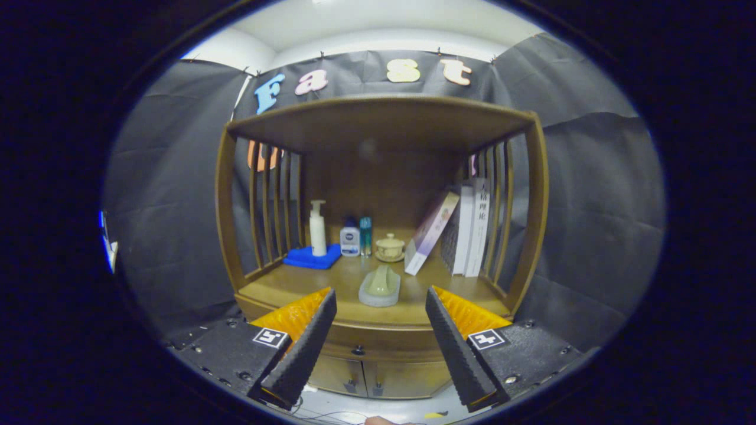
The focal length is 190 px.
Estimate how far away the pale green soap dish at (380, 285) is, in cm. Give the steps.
Physical span ≈ 7.1 cm
Edges: (361, 284), (399, 287)
Apparent span = √((399 - 361)² + (287 - 284)²) = 38 px
Distance from the camera = focal length · physical span / apparent span = 190 · 7.1 / 38 = 35.5 cm
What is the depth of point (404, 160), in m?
0.55
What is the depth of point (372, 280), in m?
0.35
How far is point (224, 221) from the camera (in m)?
0.27
